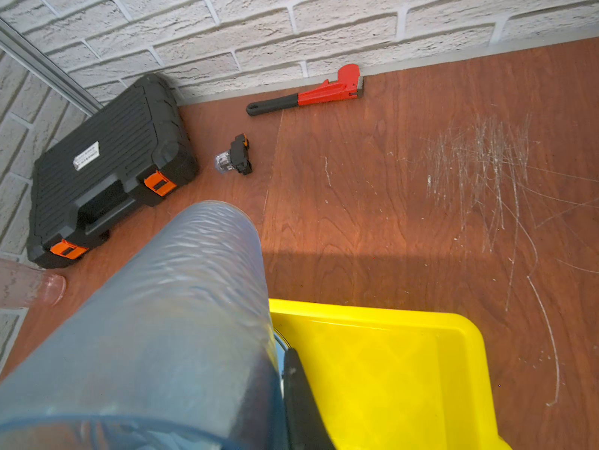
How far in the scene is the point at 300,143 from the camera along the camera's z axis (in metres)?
0.450

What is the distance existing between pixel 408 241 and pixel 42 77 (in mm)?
877

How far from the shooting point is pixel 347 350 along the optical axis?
31.9cm

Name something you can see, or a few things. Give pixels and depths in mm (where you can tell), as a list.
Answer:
- yellow plastic bin (379,311): 238 mm
- translucent blue-grey tumbler (164,331)
- black tool case (106,171): 450 mm
- pink tumbler (5,280): 389 mm
- red pipe wrench (312,93): 462 mm

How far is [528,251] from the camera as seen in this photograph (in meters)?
0.315

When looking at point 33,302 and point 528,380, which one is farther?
point 33,302

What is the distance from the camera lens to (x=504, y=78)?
1.290 ft

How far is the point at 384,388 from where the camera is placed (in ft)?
0.973

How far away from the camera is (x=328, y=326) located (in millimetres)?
334

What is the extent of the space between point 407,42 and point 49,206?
739mm

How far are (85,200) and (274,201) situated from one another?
37.0 centimetres

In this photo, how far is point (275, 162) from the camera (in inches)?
17.79

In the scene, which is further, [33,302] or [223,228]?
[33,302]

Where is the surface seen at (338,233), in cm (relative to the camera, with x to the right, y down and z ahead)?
(5.4, 1.2, 37.9)

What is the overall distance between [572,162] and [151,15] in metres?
0.682

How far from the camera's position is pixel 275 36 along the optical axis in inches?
18.02

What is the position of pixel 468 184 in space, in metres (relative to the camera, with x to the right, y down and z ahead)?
(0.221, -0.051, 0.356)

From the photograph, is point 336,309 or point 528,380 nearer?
point 336,309
